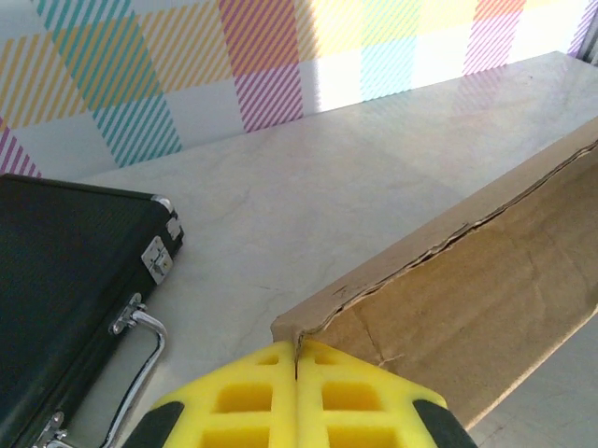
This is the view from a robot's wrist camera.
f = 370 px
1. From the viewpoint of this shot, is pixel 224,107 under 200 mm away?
no
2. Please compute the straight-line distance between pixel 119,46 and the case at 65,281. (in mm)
268
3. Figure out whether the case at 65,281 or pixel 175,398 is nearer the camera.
pixel 175,398
